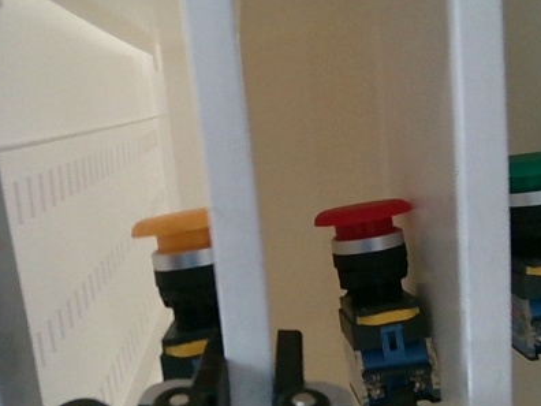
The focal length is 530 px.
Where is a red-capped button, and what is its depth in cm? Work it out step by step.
Position in the image: (361, 220)
Opposite edges: (361, 204), (367, 238)
Apparent size = sqrt((367 - 361)^2 + (238 - 204)^2) = 35 px
Actual size: about 1.3 cm
Distance from the camera = focal length * actual size / apparent size = 530 * 1.3 / 35 = 19.7 cm
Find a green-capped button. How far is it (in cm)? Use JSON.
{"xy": [532, 172], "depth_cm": 20.3}
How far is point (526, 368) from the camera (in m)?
0.254
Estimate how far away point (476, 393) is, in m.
0.147
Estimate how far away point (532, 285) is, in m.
0.201
